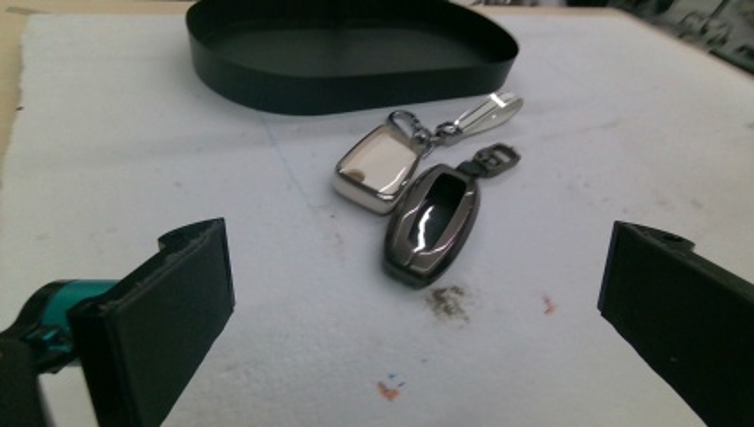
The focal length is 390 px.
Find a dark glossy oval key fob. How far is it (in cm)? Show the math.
Position in the image: (433, 217)
Edges: (410, 185), (472, 225)
Apparent span = sqrt((472 - 410)^2 + (225 - 185)^2) = 74 px
Actual span: about 4.0 cm
Distance = focal length * actual span / apparent span = 390 * 4.0 / 74 = 21.1 cm
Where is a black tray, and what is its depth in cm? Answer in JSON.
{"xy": [297, 57], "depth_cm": 32.6}
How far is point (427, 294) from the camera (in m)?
0.191
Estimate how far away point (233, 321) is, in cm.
16.4
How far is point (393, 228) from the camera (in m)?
0.197
